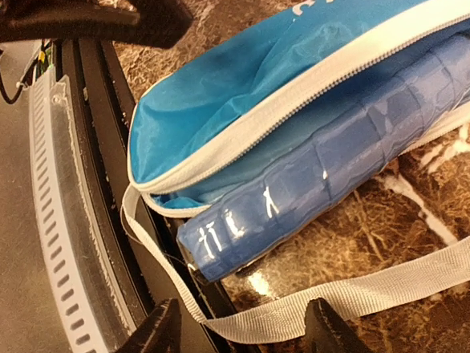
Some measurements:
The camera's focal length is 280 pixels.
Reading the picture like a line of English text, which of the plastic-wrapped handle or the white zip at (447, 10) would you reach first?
the plastic-wrapped handle
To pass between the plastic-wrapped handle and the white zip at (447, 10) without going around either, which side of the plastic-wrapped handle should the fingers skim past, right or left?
right
